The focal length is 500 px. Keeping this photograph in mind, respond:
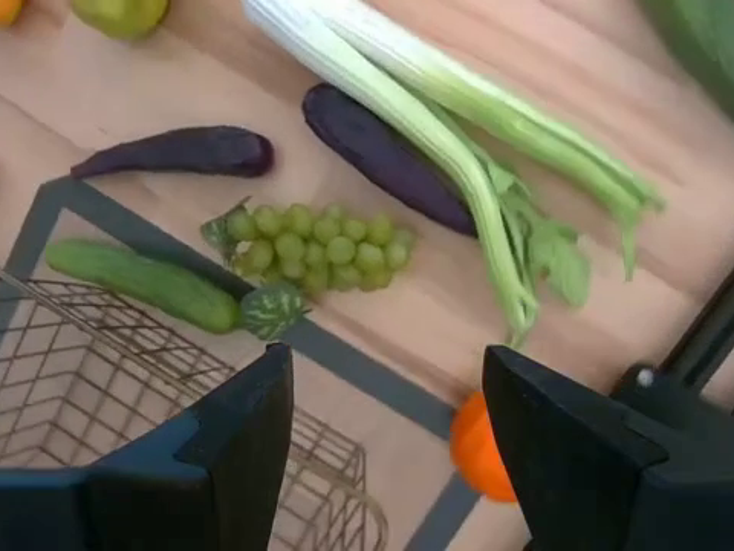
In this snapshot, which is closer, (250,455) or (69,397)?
(250,455)

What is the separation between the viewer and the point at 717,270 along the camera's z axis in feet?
1.104

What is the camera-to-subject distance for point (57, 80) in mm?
385

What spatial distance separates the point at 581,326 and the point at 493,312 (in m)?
0.061

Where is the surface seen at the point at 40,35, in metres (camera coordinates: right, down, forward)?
(-0.260, -0.191, 0.384)

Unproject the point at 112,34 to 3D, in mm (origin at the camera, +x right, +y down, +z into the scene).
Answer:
(-180, -171, 344)

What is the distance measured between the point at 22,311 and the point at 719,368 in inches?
20.78

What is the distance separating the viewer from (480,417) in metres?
0.314

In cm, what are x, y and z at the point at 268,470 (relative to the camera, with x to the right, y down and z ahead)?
(-1.7, 3.3, 8.2)

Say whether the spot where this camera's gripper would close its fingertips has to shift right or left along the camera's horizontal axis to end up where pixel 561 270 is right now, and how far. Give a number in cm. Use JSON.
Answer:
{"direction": "right", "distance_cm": 12.5}

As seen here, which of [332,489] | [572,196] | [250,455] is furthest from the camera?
[332,489]

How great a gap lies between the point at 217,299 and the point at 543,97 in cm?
26.3

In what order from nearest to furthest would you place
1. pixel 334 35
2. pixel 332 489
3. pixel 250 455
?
pixel 250 455 < pixel 334 35 < pixel 332 489

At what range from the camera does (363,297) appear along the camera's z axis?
0.366 metres

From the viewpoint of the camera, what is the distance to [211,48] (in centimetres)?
36.7

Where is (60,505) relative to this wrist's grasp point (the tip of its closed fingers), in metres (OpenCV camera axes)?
(-0.029, -0.003, -0.075)

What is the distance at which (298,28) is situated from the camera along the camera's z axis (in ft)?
1.035

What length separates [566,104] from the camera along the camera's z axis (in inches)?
13.40

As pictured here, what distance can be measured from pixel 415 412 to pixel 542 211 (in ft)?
0.555

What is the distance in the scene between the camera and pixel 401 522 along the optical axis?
37.4cm

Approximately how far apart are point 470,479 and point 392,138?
0.745 ft

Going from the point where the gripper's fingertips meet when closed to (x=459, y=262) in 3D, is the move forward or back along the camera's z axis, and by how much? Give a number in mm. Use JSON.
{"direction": "forward", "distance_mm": 246}

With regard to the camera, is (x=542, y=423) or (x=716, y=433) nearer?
(x=542, y=423)

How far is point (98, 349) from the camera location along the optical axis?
1.299ft

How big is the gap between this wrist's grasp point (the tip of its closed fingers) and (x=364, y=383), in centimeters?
26.8

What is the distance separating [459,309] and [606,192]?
0.122 m

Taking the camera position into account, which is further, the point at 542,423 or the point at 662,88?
the point at 662,88
